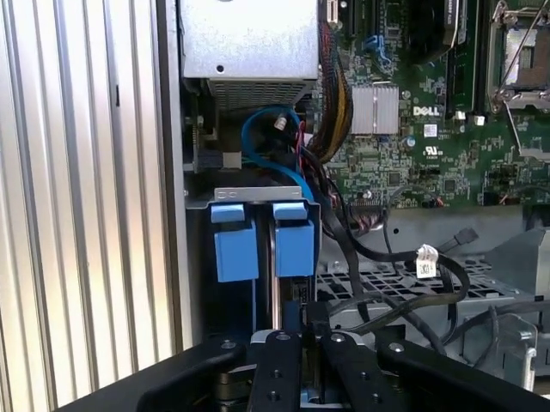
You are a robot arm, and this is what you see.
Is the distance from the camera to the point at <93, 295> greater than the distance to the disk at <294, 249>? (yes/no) yes
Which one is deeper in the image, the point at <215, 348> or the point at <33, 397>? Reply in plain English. I'd go with the point at <33, 397>.
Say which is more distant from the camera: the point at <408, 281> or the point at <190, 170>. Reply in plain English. The point at <408, 281>, by depth.
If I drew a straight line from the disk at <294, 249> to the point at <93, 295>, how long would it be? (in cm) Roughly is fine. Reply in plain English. roughly 24 cm
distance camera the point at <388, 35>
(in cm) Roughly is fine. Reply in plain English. It's 30 cm away.
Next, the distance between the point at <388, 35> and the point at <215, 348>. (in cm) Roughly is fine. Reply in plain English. Looks like 30 cm.
